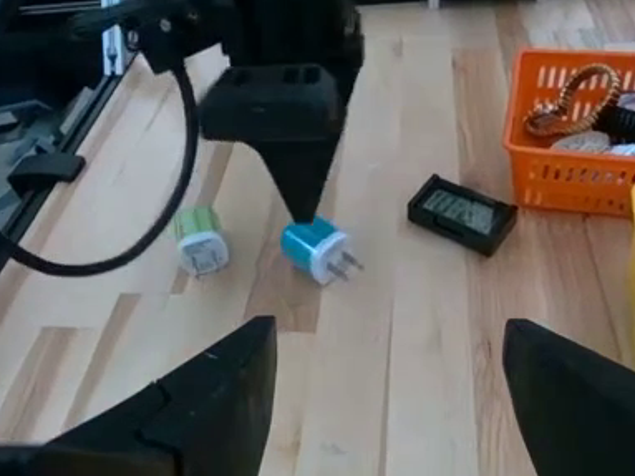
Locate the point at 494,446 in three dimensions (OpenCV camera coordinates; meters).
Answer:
(0.085, 0.100, 0.252)

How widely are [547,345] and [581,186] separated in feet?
0.857

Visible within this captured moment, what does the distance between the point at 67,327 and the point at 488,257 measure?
266 mm

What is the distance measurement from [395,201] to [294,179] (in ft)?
0.359

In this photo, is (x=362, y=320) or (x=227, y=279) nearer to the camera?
(x=362, y=320)

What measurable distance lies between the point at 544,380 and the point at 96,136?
1.544 feet

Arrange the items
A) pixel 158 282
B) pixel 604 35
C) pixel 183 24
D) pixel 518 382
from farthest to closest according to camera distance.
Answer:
pixel 604 35 → pixel 158 282 → pixel 183 24 → pixel 518 382

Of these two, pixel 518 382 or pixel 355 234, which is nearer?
pixel 518 382

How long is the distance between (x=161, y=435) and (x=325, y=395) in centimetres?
23.3

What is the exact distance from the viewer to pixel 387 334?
30.4 centimetres

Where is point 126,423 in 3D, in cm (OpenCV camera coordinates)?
(-2.2, 2.2, 6.4)

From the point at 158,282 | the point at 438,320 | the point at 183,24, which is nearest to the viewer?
the point at 183,24

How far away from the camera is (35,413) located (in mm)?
304

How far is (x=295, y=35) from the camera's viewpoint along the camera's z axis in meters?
0.253

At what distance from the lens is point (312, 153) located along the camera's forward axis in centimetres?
27.2

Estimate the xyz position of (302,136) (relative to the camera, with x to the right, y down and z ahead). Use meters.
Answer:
(-0.006, -0.041, 0.223)

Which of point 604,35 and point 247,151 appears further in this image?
point 604,35

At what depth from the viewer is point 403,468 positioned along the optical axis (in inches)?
9.96

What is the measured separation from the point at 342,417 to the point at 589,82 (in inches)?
11.20

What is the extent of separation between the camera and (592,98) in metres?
0.372

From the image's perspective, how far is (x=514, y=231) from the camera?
1.112ft

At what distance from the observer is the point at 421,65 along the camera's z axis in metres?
0.484

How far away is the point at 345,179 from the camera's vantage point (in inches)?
15.59
